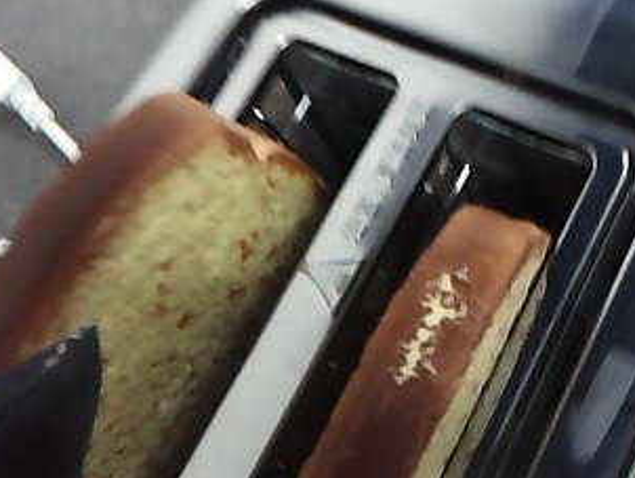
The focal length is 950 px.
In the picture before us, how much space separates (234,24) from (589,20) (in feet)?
0.31

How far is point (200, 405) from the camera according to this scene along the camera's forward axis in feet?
0.81

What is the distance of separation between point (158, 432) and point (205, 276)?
0.130 ft

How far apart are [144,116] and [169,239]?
0.03 metres

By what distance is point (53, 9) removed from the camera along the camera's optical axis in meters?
0.51

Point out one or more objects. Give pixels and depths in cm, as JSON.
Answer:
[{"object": "bread", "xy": [177, 281], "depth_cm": 22.2}]

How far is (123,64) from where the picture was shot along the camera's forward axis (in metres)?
0.49

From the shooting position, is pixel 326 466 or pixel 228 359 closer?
pixel 326 466

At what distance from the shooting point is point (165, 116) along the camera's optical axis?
0.21 meters

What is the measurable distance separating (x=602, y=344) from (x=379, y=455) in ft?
0.21

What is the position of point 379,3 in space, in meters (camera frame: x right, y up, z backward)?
(0.016, 0.062, -0.246)

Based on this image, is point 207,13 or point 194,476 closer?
point 194,476

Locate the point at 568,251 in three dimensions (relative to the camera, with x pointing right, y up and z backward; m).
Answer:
(0.056, -0.003, -0.209)

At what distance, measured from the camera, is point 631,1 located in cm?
22.6

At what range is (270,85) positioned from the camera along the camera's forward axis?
0.834ft

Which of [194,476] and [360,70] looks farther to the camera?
[360,70]

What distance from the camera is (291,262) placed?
0.844ft

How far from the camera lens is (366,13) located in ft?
0.81
